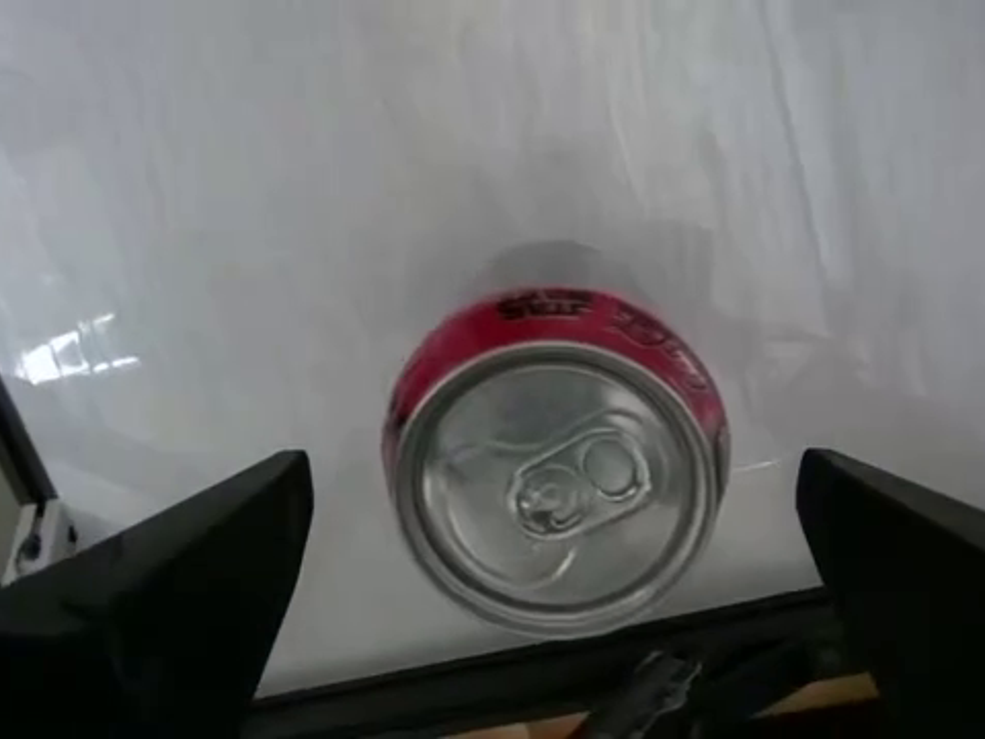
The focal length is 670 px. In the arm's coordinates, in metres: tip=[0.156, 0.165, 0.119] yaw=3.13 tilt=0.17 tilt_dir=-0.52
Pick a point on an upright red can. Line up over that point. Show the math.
Upright red can: pixel (557, 483)
Going straight down, the gripper lands at: (566, 453)
Gap right in the picture ≈ -0.001 m
Gap up in the picture ≈ -0.005 m
Picture right, in the arm's axes = (cos(yaw), sin(yaw)) = (cos(3.13), sin(3.13)) = (-1.000, 0.012)
Picture up, in the arm's axes = (-sin(yaw), cos(yaw)) = (-0.012, -1.000)
Move = gap right × picture right + gap up × picture up = -0.001 × (-1.000, 0.012) + (-0.005) × (-0.012, -1.000) = (0.001, 0.005) m
New position = tip + move = (0.156, 0.165) + (0.001, 0.005) = (0.157, 0.170) m
Length of the move = √(0.001² + 0.005²) = 0.005 m
Lined up to begin with (within 0.02 m)? 0.005 < 0.02, so yes
